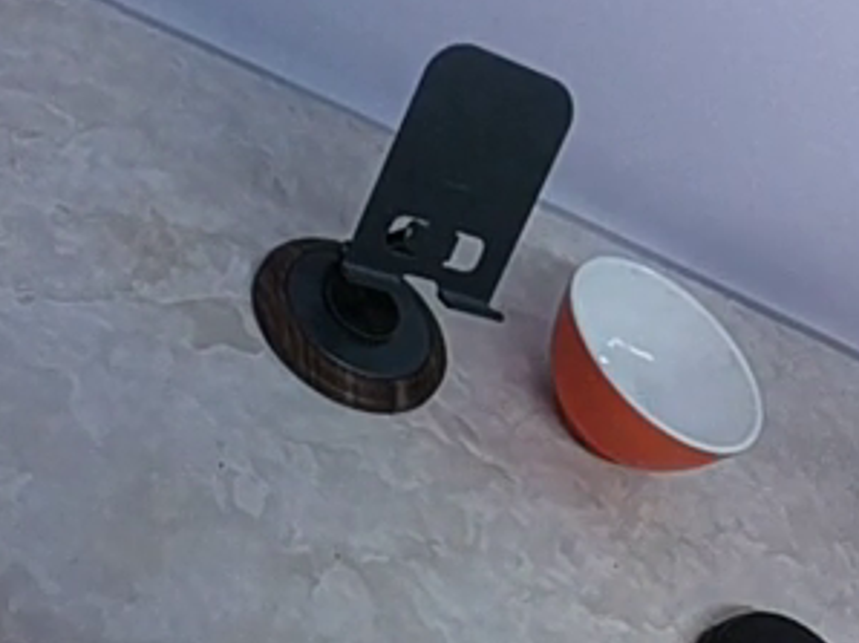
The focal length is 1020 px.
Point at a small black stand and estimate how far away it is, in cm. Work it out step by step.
Location: (341, 312)
Endpoints: (306, 379), (557, 81)
Span in the image = sqrt((557 - 306)**2 + (379 - 81)**2) = 390 px
Actual span ~ 15.3 cm
Depth = focal length * actual span / span in the image = 1020 * 15.3 / 390 = 40.0 cm
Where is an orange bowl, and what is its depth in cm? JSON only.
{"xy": [624, 405], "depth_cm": 41.7}
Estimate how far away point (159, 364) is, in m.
0.364
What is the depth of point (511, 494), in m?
0.416
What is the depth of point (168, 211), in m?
0.425
